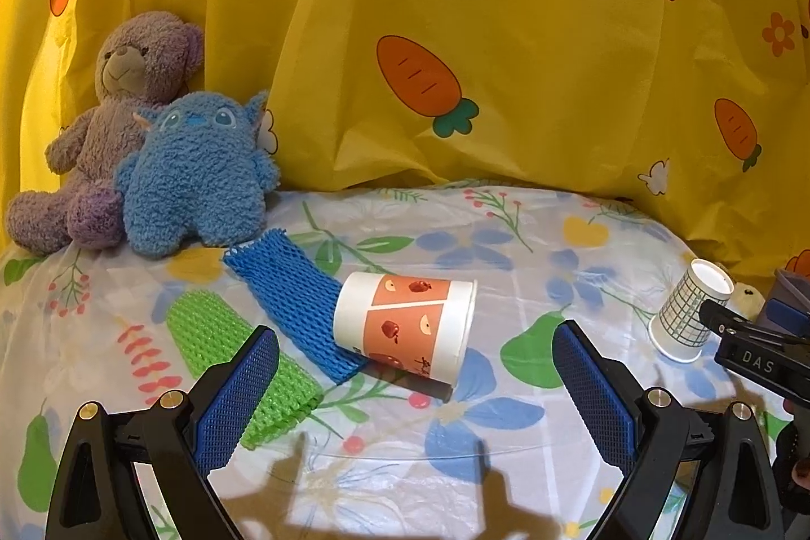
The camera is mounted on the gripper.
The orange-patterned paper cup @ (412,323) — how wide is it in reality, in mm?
approximately 55 mm
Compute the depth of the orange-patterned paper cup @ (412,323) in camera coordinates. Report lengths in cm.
approximately 18.7 cm
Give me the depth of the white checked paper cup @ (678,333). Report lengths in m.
approximately 0.226 m
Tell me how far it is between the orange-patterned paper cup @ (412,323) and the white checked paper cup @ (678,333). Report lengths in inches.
approximately 9.4 in
